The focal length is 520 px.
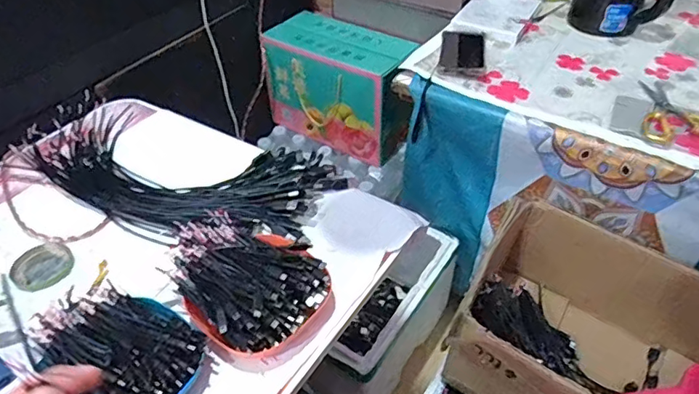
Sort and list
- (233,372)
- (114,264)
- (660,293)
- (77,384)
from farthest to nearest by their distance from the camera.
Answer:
1. (660,293)
2. (114,264)
3. (233,372)
4. (77,384)

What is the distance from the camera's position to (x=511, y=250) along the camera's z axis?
910 mm

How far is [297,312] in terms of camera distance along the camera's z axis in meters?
0.515

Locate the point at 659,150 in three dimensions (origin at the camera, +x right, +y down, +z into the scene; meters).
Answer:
(0.434, -0.066, 0.726)

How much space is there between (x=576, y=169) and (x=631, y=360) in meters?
0.327

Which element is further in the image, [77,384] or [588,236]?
[588,236]

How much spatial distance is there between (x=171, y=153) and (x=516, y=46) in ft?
2.082

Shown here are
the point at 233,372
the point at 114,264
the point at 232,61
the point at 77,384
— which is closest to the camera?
the point at 77,384

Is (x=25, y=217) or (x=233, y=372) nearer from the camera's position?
(x=233, y=372)

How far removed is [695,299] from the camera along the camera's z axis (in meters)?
0.780

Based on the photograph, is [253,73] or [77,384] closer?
[77,384]

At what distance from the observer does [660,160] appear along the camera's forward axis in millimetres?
719

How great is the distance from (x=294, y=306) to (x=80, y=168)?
424mm

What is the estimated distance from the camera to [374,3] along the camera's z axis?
44.74 inches

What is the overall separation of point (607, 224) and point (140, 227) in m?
0.681

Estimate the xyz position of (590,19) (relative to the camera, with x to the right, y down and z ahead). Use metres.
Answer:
(0.497, -0.366, 1.069)

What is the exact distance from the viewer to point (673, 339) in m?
0.823

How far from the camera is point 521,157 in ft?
2.715

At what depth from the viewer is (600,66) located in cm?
90.2

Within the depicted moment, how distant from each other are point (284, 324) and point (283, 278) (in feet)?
0.148

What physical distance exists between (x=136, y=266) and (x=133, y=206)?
3.92 inches

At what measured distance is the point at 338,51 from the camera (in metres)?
1.116

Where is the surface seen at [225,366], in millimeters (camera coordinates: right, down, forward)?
(-123, 168, 513)
